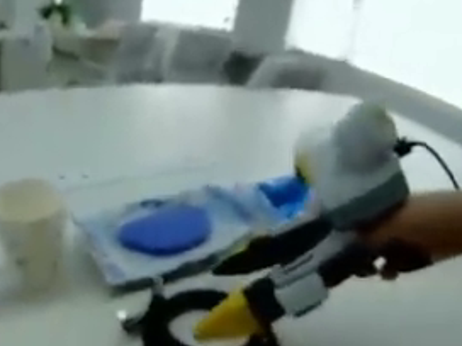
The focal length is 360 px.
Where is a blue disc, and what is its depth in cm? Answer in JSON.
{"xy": [175, 228], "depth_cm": 39.7}
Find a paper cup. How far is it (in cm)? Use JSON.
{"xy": [29, 206], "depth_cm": 28.2}
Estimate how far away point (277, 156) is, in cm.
69.7
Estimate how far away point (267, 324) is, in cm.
25.0
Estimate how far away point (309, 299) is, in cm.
23.7
